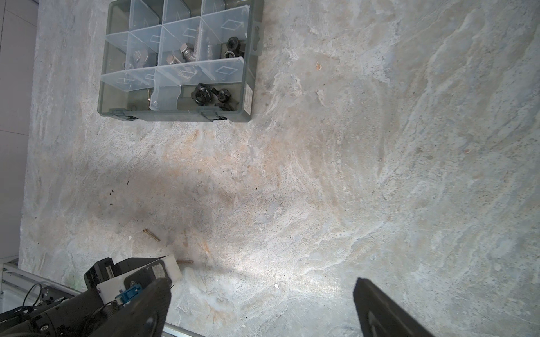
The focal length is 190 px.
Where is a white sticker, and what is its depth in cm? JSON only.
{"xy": [248, 93], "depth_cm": 27.0}
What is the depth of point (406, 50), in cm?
23.6
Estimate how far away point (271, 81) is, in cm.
29.4
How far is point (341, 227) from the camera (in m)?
0.25
